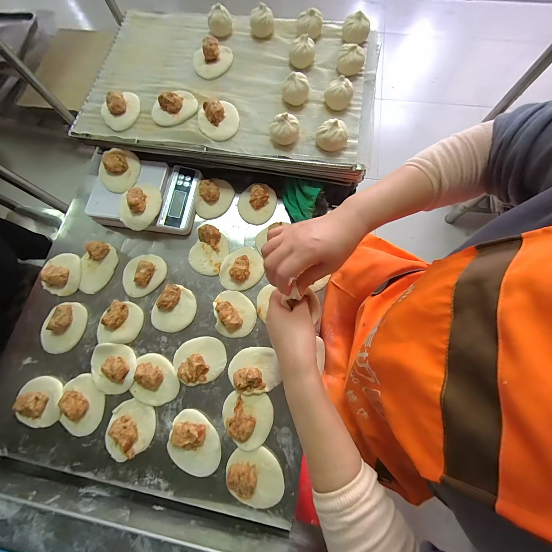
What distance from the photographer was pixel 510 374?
0.573 ft

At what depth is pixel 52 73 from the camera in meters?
1.231

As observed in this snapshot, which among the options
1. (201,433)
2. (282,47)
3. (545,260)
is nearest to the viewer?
(545,260)

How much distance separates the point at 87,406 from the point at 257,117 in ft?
2.099

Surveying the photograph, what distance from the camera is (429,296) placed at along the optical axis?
0.898ft

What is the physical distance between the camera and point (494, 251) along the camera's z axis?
0.799 ft

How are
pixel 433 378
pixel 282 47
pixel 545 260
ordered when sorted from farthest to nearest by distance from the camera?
pixel 282 47 → pixel 433 378 → pixel 545 260

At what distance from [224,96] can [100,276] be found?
0.466m

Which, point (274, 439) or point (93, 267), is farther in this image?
point (93, 267)

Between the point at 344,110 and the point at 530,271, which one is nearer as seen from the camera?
the point at 530,271

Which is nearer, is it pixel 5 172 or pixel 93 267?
pixel 93 267

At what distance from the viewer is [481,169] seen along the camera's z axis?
31.3 centimetres

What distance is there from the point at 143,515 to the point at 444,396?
481mm

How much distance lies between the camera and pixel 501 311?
196 millimetres

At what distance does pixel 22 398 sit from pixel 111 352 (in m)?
0.155

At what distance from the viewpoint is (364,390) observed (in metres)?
0.354

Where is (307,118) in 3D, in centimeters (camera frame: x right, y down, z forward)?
(6.6, -32.7, 50.7)

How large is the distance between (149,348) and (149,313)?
6.9cm

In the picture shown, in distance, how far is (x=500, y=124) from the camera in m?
0.302

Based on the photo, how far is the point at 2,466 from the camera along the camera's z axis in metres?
0.434

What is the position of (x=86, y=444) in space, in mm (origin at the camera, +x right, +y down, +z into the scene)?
(-332, 295, 428)

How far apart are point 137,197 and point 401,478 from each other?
0.668m

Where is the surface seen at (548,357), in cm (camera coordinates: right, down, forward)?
(18.2, 5.4, 16.3)
